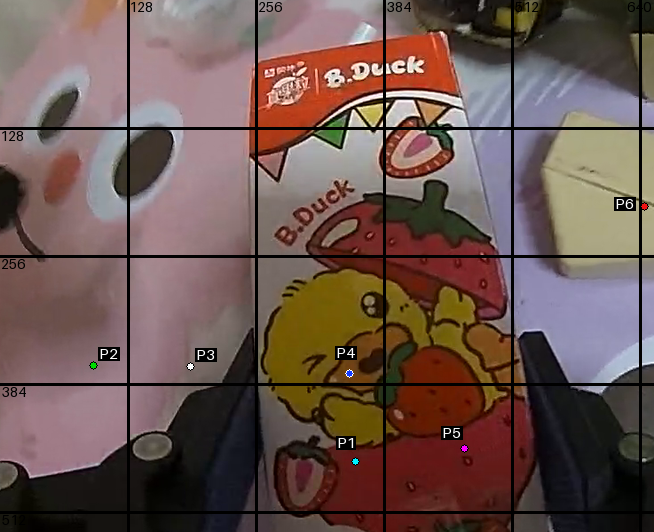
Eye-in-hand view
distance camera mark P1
90 mm.
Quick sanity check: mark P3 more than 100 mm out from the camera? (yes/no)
Yes.
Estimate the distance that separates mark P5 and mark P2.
181 mm.
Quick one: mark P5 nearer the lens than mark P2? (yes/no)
Yes.
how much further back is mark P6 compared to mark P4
29 mm.
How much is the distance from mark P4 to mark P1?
16 mm.
